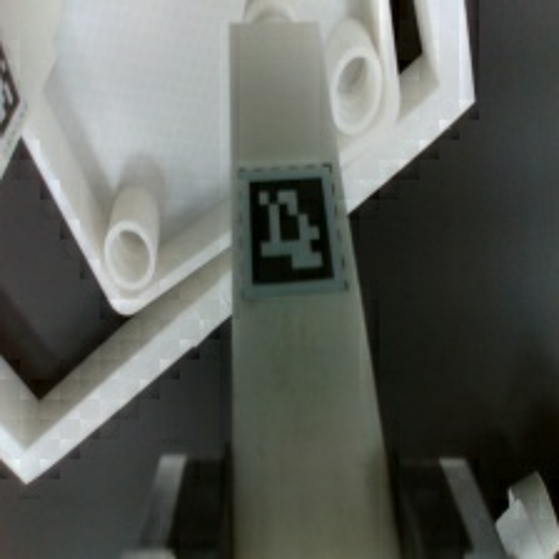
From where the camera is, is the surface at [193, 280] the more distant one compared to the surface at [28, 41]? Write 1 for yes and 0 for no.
1
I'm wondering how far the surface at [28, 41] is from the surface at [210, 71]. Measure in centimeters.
10.2 centimetres.
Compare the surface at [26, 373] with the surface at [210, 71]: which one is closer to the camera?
The surface at [210, 71].
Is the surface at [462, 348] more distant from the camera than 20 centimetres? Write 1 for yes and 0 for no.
1
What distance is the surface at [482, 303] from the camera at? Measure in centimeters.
37.1 centimetres.
